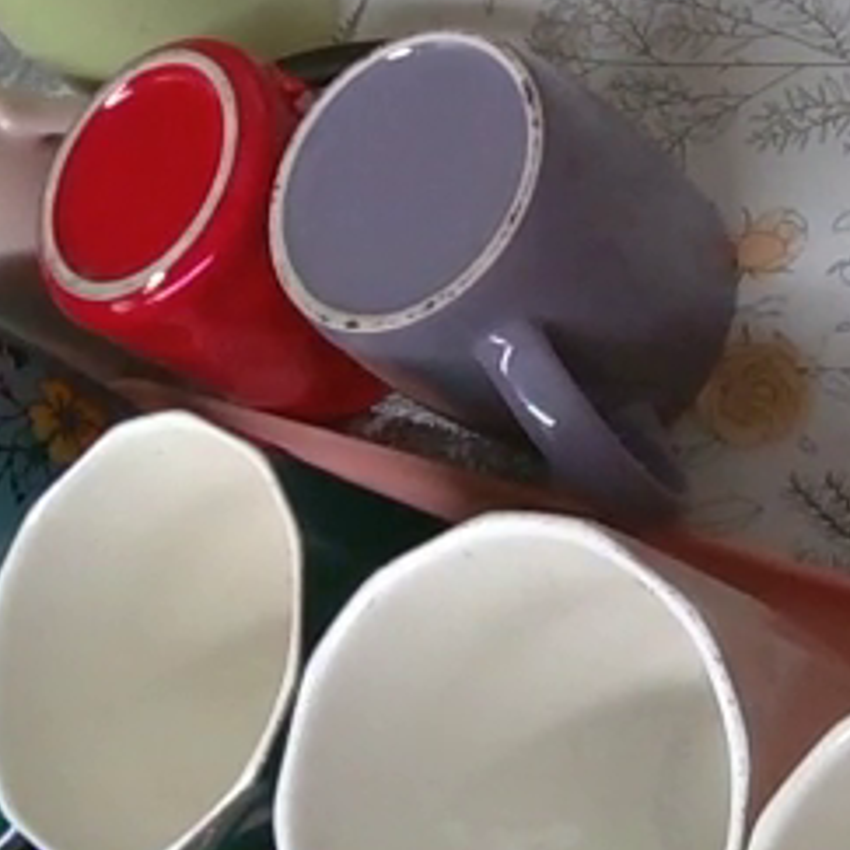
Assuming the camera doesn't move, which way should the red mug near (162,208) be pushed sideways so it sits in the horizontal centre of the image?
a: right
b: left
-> a: right
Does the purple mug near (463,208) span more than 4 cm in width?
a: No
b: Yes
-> b: Yes
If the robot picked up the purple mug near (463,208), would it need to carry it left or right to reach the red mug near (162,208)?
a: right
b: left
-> b: left
